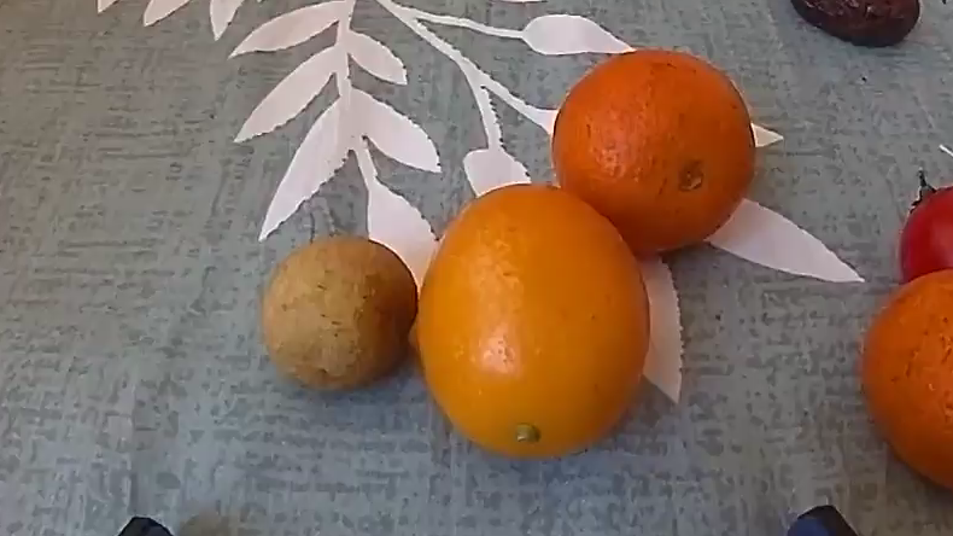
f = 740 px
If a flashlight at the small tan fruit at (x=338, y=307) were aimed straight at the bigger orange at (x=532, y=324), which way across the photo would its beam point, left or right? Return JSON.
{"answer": "right"}

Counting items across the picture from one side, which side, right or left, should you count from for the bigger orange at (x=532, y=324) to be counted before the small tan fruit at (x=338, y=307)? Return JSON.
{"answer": "right"}

